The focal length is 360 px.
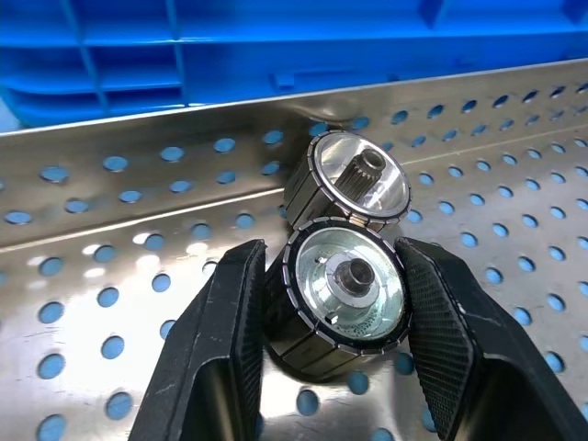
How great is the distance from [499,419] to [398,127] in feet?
0.310

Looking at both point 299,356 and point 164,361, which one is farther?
point 299,356

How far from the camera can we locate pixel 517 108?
145 millimetres

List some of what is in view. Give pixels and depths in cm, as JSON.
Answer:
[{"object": "metal roller", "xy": [345, 298], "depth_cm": 8.2}]

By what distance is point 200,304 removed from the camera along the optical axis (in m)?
0.070

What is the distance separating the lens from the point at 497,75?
0.124m

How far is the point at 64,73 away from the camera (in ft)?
0.333

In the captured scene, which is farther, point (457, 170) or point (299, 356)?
point (457, 170)

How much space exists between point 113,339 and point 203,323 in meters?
0.046

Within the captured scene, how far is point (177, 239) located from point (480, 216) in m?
0.111

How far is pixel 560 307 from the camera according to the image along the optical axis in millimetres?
123

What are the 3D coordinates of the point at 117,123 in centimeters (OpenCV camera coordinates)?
(-4.1, -2.3, 8.7)

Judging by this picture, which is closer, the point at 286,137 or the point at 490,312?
the point at 490,312

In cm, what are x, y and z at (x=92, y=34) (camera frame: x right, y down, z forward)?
(-5.1, -4.8, 9.4)

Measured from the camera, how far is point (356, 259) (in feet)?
0.289

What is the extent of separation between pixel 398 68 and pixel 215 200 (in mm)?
89

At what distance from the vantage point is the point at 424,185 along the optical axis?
0.143 meters

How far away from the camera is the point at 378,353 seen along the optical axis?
79mm
